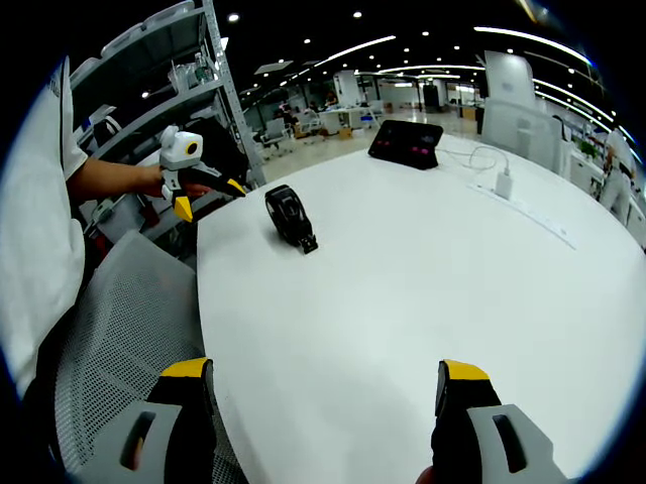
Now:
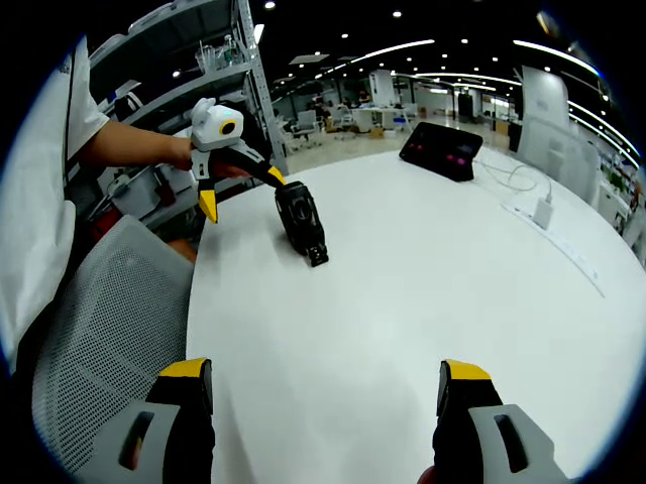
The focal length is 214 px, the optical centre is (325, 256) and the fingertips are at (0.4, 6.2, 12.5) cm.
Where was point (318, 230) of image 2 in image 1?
[305, 224]
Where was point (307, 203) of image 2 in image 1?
[295, 201]
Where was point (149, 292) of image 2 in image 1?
[159, 297]
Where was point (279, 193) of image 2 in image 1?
[268, 196]
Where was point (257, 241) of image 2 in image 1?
[252, 240]
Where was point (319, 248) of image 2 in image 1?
[308, 238]
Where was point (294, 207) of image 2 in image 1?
[284, 205]
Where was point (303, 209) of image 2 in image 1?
[292, 206]
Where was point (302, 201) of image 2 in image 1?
[290, 200]
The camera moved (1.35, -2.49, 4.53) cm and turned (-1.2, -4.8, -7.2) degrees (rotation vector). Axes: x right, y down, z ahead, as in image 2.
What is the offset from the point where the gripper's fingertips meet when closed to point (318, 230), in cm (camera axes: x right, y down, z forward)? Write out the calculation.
Same point in image 1: (305, 224)
Lens distortion: too large to triangulate
Estimated depth ≈ 27.1 cm
Right of the camera = (x − centre x) × depth ÷ focal length = (318 − 325) × 27.1 ÷ 214 = -0.9 cm
Down from the camera = (y − centre y) × depth ÷ focal length = (230 − 256) × 27.1 ÷ 214 = -3.3 cm
Offset = (right, down, depth) − fingertips = (-0.9, -3.3, 27.1) − (0.4, 6.2, 12.5) = (-1.3, -9.5, 14.6) cm
Is that point where the fingertips would close? no
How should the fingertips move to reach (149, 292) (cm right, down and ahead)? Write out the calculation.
Same point in image 1: (159, 297)
Lens distortion: too large to triangulate
Estimated depth ≈ 22.1 cm
Right of the camera ≈ -24.6 cm
Down from the camera ≈ 5.1 cm
Offset = (right, down, depth) − fingertips = (-24.6, 5.1, 22.1) − (0.4, 6.2, 12.5) = (-25.0, -1.1, 9.6) cm
Is that point where the fingertips would close? no
